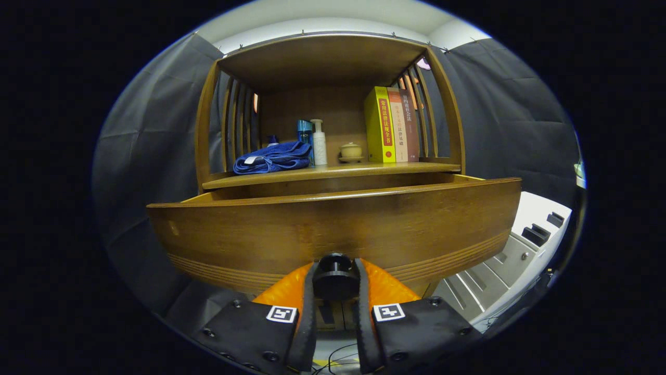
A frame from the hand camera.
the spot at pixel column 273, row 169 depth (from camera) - 39 centimeters
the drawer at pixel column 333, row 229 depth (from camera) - 14 centimeters
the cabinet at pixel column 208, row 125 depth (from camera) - 28 centimeters
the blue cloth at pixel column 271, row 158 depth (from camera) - 39 centimeters
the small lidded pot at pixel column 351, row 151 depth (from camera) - 58 centimeters
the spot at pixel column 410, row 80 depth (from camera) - 41 centimeters
